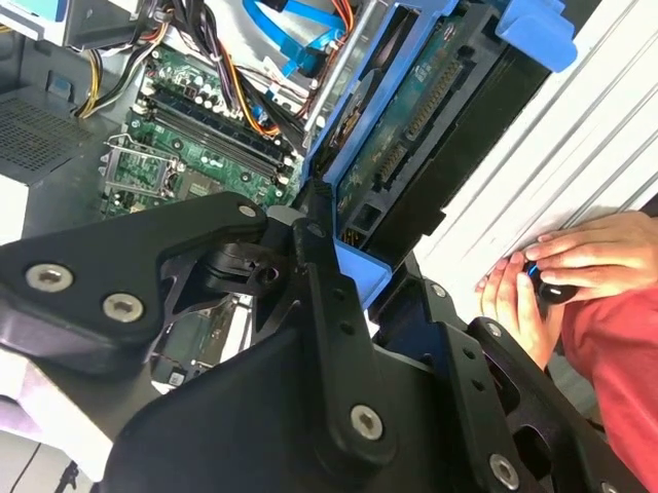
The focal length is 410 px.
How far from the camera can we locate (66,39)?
23.7 centimetres

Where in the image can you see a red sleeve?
[617, 370]

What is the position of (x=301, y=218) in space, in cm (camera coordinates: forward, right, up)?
(11.8, -0.7, 0.8)

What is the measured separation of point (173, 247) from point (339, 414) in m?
0.047

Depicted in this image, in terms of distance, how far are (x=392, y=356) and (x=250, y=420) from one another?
0.122ft

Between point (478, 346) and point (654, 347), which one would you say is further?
point (654, 347)

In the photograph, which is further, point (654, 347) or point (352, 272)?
point (654, 347)

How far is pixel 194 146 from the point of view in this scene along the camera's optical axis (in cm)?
41.6

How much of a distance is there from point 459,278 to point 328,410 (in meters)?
0.494

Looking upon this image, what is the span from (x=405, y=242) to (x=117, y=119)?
1.284 ft

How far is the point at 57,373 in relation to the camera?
61mm

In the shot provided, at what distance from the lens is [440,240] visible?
495 mm

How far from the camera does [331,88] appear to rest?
0.262 metres

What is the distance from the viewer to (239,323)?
509 millimetres

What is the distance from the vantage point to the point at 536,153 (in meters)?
0.435

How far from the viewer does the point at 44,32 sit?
0.232 metres

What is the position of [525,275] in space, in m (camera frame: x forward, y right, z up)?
(0.457, 0.224, -0.035)

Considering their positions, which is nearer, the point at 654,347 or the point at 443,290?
the point at 443,290
